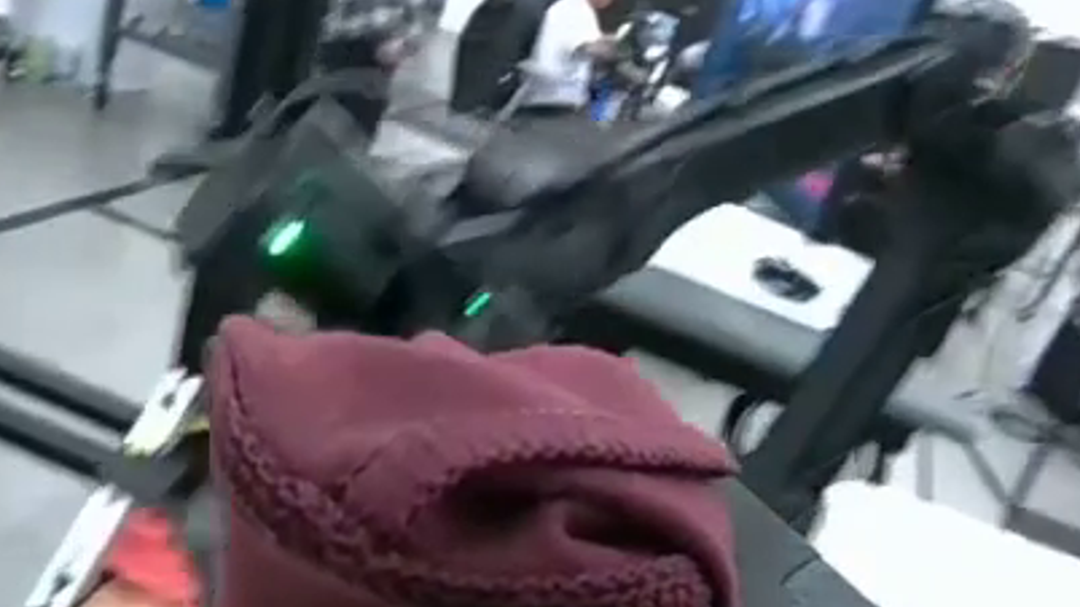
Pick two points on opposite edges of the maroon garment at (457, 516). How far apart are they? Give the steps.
True size: about 4.5 cm
Edges: (218, 479), (730, 560)
Size in pixels = sqrt((730 - 218)^2 + (560 - 479)^2) = 518 px
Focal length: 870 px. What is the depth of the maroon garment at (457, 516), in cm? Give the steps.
Distance from the camera = focal length * true size / size in pixels = 870 * 4.5 / 518 = 7.6 cm
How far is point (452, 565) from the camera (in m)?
0.067
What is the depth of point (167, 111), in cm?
414.2
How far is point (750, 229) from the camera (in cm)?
115.3
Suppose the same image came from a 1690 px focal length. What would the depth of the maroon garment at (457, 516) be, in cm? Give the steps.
Distance from the camera = focal length * true size / size in pixels = 1690 * 4.5 / 518 = 14.7 cm
